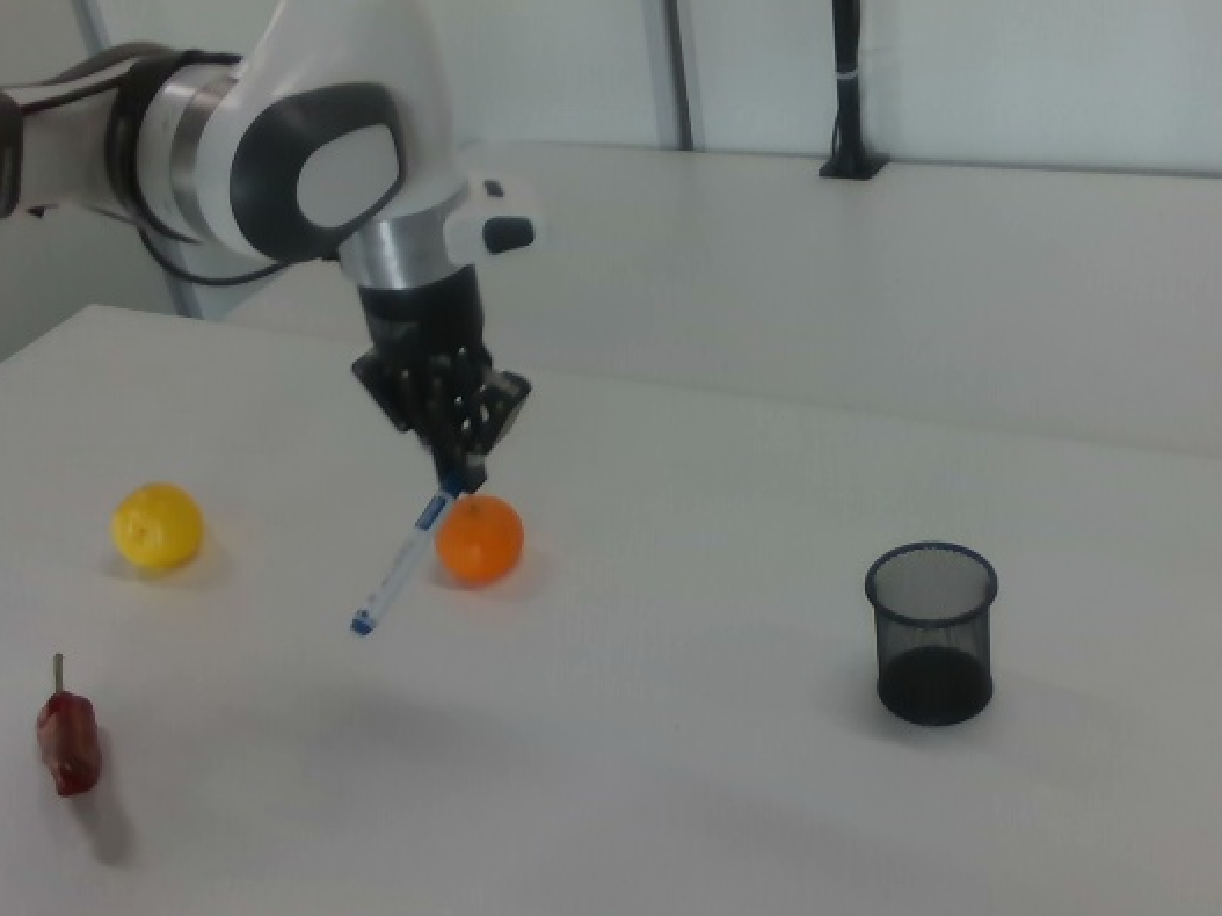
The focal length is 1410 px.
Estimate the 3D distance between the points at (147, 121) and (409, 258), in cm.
16.4
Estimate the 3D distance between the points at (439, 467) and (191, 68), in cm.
32.4
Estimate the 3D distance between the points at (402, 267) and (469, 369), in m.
0.09
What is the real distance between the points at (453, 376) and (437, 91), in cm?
19.1
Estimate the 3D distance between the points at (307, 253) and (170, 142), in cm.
8.8
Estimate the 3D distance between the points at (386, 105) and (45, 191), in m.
0.18
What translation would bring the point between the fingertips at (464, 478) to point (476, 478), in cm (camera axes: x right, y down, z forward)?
1.1, 0.0, -1.9
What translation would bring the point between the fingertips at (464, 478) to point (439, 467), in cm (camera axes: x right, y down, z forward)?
-1.6, -0.8, -1.3
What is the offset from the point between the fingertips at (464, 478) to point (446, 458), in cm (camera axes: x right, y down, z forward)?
-1.1, -1.5, -1.4
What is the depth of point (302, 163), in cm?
71.8
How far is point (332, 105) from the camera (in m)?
0.73
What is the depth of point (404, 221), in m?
0.82
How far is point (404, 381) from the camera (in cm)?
92.5
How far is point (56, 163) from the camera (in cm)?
74.2
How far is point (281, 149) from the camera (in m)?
0.71
